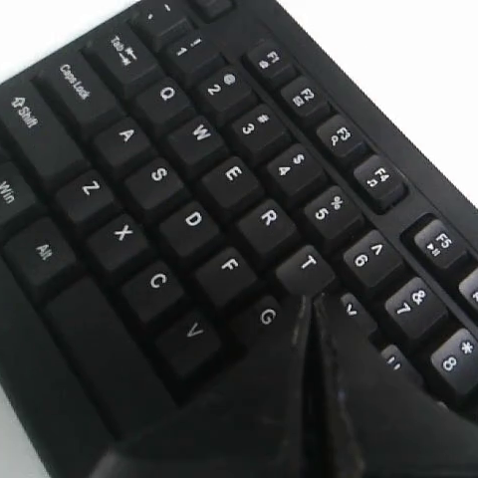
<question>The gripper must shift which way to line up with the keyboard at <191, 171>, left or right?</question>
<answer>left</answer>
<question>How far away along the pointing direction is the keyboard at <191, 171> from the gripper fingertips? Report lengths in inches. Round it. Number only.</question>
<answer>2</answer>
